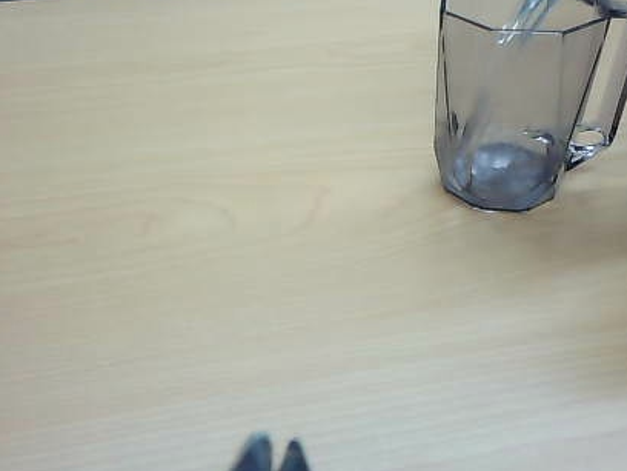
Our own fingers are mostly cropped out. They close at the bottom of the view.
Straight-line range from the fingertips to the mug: 26.0 centimetres.
